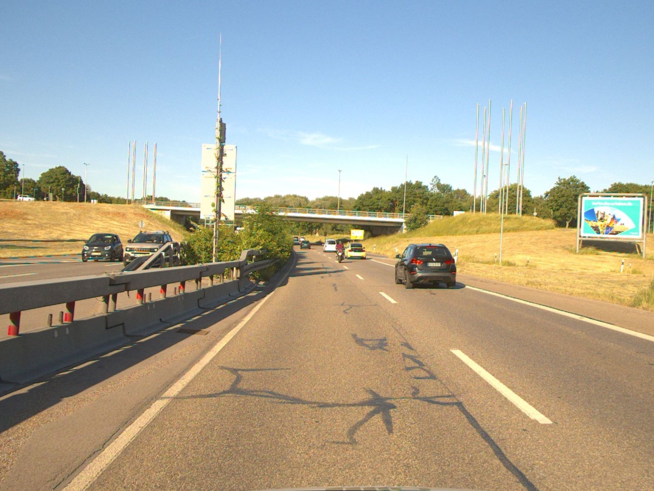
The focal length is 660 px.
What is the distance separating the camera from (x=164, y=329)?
11.0m

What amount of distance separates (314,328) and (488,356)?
146 inches

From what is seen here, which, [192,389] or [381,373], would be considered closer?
[192,389]

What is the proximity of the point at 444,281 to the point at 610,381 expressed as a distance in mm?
15302

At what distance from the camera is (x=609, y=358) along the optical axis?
8841 mm

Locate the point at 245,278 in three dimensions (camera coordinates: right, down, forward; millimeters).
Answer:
(-2596, 1003, 21053)

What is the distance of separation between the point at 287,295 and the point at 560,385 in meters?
12.8

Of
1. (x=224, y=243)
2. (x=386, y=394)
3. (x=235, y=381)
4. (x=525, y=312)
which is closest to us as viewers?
(x=386, y=394)

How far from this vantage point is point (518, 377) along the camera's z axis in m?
7.62

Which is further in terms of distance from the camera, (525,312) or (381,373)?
(525,312)

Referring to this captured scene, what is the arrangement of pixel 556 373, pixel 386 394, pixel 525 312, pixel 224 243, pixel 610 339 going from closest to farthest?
1. pixel 386 394
2. pixel 556 373
3. pixel 610 339
4. pixel 525 312
5. pixel 224 243

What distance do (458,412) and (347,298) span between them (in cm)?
1224

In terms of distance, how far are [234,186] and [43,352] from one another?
18.5 m

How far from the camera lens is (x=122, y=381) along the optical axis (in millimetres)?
7073

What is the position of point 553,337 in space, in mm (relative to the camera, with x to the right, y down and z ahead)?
(3715, 1442, 10759)

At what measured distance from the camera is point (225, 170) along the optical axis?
1007 inches

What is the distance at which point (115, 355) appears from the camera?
8.50 m

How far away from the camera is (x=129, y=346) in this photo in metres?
9.16

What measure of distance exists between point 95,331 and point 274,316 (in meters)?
5.37

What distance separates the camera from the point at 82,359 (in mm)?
7976

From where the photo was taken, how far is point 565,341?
34.0 ft

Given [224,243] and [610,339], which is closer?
[610,339]

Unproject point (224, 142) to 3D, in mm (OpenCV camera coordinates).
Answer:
(-3976, -3806, 25745)
